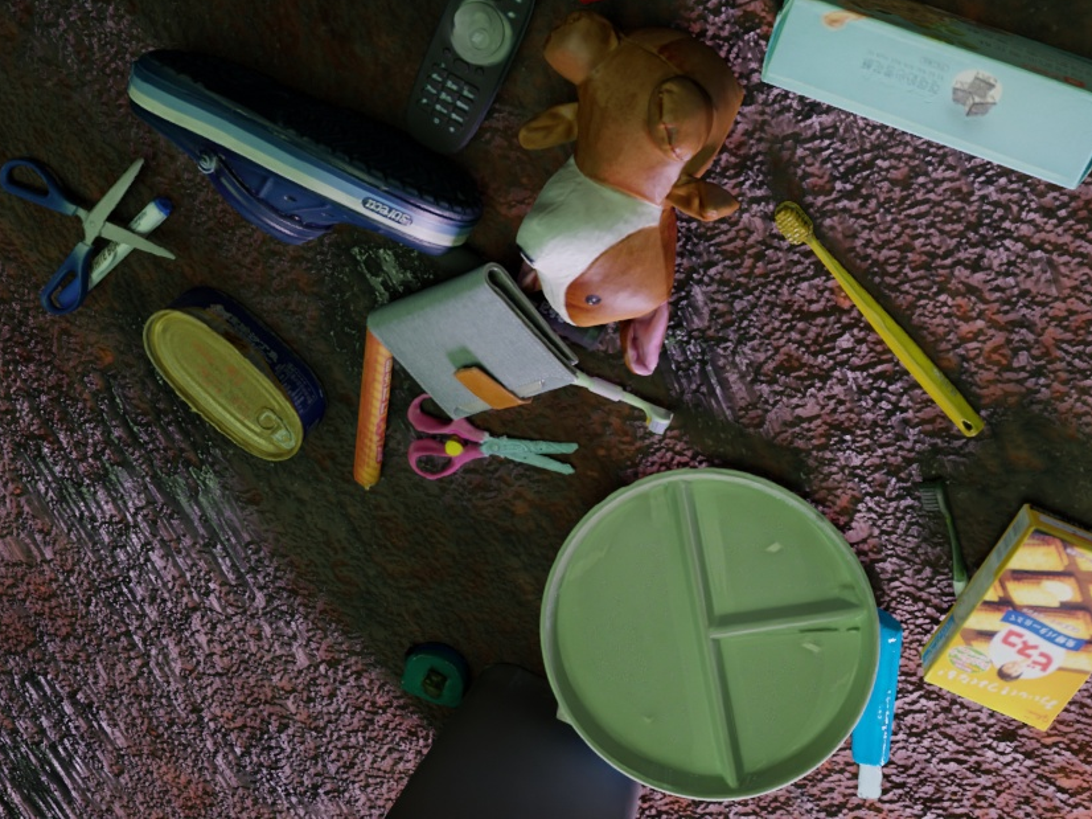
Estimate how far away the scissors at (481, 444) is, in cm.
89.2
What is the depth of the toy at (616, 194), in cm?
72.0
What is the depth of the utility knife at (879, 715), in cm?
88.2
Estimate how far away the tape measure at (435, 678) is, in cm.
101.7
